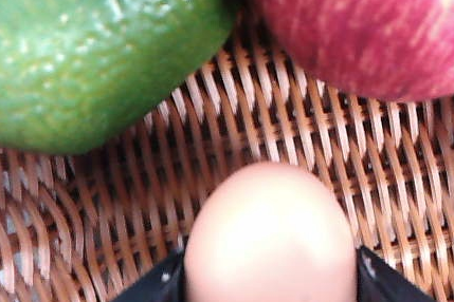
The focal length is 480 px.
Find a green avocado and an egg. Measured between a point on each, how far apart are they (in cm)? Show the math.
Green avocado: pixel (74, 7), depth ≈ 9.1 cm
Egg: pixel (269, 258), depth ≈ 10.8 cm
Offset across the image ≈ 6.3 cm
Depth offset = 10.8 − 9.1 = 1.7 cm
Distance = √(offset across the image² + depth offset²) = √(6.3² + 1.7²) = 6.5 cm
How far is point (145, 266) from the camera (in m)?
0.14
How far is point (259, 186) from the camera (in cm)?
11.5
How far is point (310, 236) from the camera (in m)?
0.11
